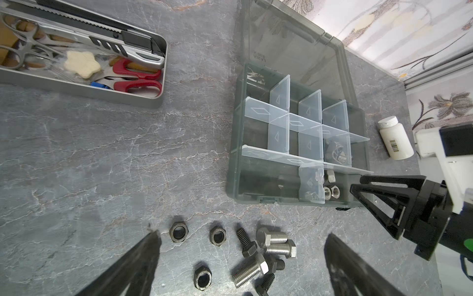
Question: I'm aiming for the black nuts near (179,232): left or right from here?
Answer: left

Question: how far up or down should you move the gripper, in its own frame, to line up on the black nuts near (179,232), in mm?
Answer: down by 100 mm

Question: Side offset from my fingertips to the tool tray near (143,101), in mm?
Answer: left by 120 mm

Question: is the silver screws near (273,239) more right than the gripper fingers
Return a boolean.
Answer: true

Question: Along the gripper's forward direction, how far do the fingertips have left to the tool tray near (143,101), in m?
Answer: 0.144 m

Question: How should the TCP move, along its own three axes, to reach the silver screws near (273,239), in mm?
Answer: right by 51 mm, then down by 145 mm, then forward by 102 mm

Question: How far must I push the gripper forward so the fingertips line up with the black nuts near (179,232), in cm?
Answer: 8.0 cm

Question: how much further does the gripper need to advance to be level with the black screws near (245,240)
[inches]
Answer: 3.6 in

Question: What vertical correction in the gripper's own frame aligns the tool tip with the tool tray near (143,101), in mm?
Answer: up by 42 mm

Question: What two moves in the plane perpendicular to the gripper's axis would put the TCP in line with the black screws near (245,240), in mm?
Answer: right by 8 mm, then down by 130 mm

